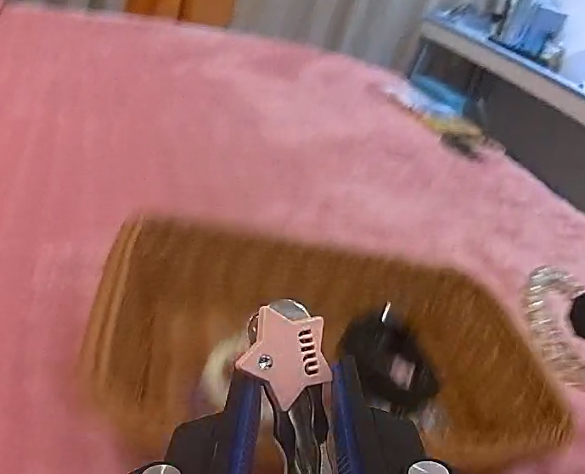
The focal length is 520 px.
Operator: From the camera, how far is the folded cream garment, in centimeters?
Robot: not in this picture
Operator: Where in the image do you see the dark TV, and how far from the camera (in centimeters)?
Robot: not in the image
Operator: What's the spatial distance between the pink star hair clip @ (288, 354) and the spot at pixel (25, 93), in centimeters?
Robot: approximately 66.1 cm
